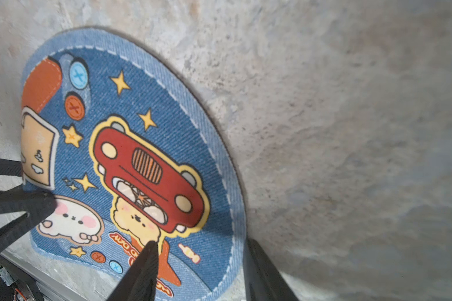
Alignment to the blue denim-print coaster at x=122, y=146, two components please: lateral and vertical. Give it in centimetres. Answer in JSON. Positive means left and up.

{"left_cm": 4.1, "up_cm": 3.9}

The blue denim-print coaster — how far ahead of the fingertips along the approach axis in centimetres? Answer in JSON.

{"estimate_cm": 2.2}

